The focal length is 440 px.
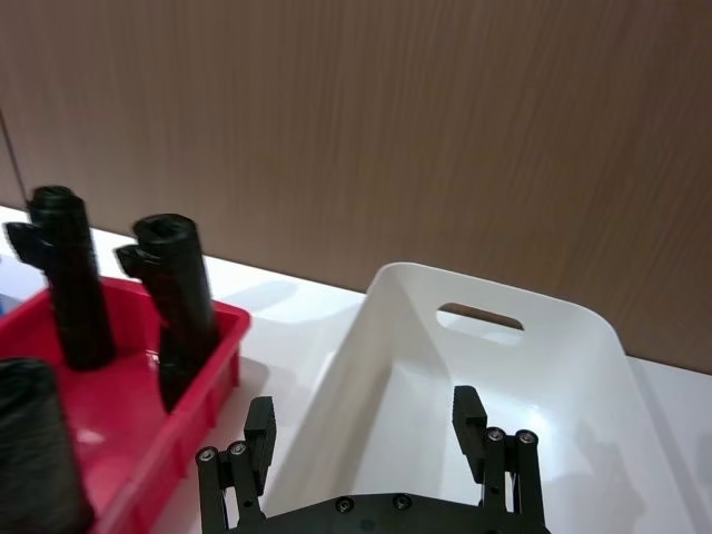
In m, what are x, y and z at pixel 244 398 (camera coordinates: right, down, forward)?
(-0.096, 0.116, 0.385)

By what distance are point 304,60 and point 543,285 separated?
0.348 metres

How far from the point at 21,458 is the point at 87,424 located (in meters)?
0.202

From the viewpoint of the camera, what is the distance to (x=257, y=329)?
0.468 metres

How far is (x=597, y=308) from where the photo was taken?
19.03 inches

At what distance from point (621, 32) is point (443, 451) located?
0.376m

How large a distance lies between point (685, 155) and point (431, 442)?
341mm

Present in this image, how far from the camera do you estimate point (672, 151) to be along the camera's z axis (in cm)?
39.2

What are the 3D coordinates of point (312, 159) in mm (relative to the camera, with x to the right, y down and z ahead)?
(-46, -119, 482)

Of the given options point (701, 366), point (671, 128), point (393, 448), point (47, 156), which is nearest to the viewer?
point (393, 448)

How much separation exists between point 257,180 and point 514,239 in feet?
0.972

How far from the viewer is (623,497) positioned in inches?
10.50

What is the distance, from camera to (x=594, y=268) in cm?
46.1

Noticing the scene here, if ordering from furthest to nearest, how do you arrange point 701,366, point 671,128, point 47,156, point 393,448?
point 47,156 > point 701,366 > point 671,128 > point 393,448

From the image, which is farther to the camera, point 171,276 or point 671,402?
point 671,402

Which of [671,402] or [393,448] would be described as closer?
[393,448]

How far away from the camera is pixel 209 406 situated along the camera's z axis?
13.12 inches

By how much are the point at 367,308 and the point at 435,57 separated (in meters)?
0.244

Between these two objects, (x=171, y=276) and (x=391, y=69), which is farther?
(x=391, y=69)

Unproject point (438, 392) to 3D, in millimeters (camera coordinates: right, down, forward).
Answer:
(81, 118, 413)

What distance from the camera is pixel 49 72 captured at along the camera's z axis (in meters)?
0.506

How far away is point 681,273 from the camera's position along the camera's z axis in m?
0.440

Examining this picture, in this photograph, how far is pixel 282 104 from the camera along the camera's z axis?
18.10 inches
